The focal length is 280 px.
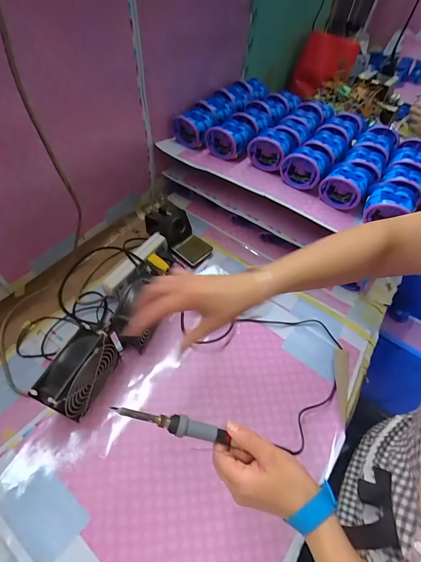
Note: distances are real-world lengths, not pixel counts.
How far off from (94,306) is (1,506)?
0.318 meters

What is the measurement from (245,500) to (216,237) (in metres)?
0.551

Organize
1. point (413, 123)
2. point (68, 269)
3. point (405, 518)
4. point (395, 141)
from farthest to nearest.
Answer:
point (413, 123) → point (395, 141) → point (68, 269) → point (405, 518)

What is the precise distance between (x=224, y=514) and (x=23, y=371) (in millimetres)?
399

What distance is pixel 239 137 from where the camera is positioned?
2.018ft

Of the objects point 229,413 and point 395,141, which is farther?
point 395,141

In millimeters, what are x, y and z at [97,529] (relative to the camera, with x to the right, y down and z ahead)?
(-153, 336, 384)

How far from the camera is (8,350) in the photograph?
0.515 metres

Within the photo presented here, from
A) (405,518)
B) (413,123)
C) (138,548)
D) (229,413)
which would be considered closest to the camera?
(405,518)

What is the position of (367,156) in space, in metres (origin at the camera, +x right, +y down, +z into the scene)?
(0.347, -0.273, 0.625)

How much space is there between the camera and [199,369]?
51.7cm

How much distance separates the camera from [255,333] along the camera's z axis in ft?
1.844

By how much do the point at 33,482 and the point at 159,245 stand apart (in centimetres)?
44.9

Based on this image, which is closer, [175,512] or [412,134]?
[175,512]

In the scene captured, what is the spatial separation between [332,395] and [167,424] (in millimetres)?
326

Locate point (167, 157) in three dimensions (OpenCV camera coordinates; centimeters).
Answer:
(-10.2, -28.9, 66.4)

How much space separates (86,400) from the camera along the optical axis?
1.434 feet

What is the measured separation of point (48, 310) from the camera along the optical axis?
0.573 metres

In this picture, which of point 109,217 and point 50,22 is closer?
point 50,22

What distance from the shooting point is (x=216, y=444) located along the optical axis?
1.054ft

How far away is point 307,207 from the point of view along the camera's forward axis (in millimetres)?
569

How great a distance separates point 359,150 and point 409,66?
1.578 meters

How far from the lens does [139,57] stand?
50.7 centimetres
